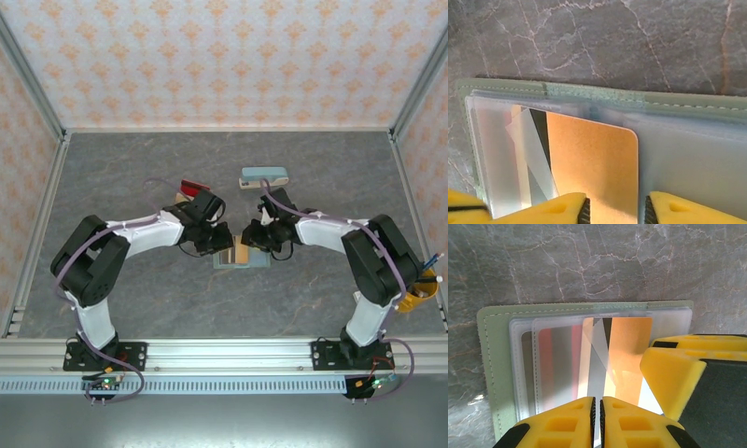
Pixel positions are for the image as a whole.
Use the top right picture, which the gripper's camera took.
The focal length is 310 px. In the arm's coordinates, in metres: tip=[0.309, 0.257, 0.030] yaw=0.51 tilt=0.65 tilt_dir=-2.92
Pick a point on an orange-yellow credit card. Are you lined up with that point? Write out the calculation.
Orange-yellow credit card: at (593, 155)
Going straight down, the gripper lands at: (633, 192)
Offset right in the image ≈ -0.016 m
Offset up in the image ≈ 0.008 m
Image right, in the arm's axes = (cos(yaw), sin(yaw)) = (cos(0.51), sin(0.51)) = (0.873, 0.488)
Image up, in the arm's axes = (-sin(yaw), cos(yaw)) = (-0.488, 0.873)
Move = offset right × image right + offset up × image up = -0.016 × (0.873, 0.488) + 0.008 × (-0.488, 0.873) = (-0.018, -0.001) m
Target = tip + move = (0.309, 0.257) + (-0.018, -0.001) = (0.291, 0.256) m
Distance to move = √((-0.018)² + (-0.001)²) = 0.018 m
Lined up (within 0.02 m)? 0.018 < 0.02, so yes
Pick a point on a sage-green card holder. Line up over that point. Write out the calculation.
Sage-green card holder: at (741, 108)
Going straight down, the gripper lands at: (633, 192)
Offset right in the image ≈ 0.027 m
Offset up in the image ≈ 0.033 m
Image right, in the arm's axes = (cos(yaw), sin(yaw)) = (cos(0.51), sin(0.51)) = (0.873, 0.488)
Image up, in the arm's axes = (-sin(yaw), cos(yaw)) = (-0.488, 0.873)
Move = offset right × image right + offset up × image up = 0.027 × (0.873, 0.488) + 0.033 × (-0.488, 0.873) = (0.007, 0.042) m
Target = tip + move = (0.309, 0.257) + (0.007, 0.042) = (0.316, 0.299) m
Distance to move = √(0.007² + 0.042²) = 0.043 m
Lined up to begin with (within 0.02 m)? 0.043 ≥ 0.02, so no
